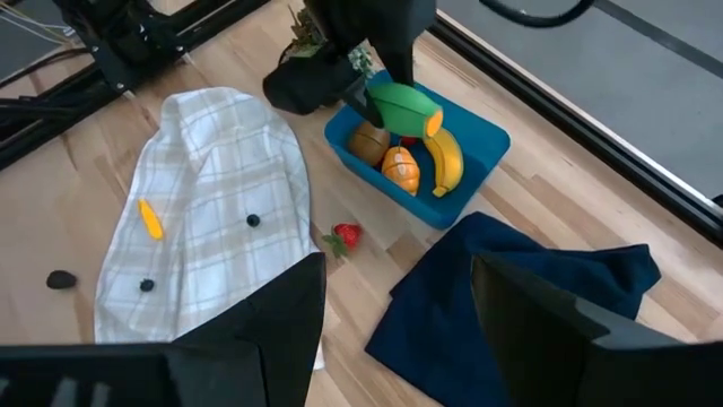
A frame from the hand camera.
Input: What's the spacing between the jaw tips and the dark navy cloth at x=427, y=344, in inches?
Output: 12.1 in, roughly.
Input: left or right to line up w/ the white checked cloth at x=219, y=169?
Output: Should be left.
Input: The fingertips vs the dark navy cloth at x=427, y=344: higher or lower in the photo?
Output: The fingertips are higher in the photo.
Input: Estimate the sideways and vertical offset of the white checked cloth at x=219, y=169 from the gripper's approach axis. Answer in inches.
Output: Shift 8.1 in left and 2.7 in down.
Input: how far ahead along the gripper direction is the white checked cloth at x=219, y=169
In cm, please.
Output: Estimated 36.6 cm.
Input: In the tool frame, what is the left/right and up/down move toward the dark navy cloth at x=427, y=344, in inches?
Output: Move the gripper 2.0 in right and 8.5 in down.
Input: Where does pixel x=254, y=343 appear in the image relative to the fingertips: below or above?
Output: In the image, pixel x=254, y=343 is below the fingertips.
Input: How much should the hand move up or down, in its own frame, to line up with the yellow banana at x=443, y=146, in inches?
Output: The gripper's vertical error to the yellow banana at x=443, y=146, expressed in its own frame, is 1.4 in down.
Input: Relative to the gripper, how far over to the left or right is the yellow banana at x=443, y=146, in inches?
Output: Close to 3.1 in right.
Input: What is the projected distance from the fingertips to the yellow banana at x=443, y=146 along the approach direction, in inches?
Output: 13.6 in more.
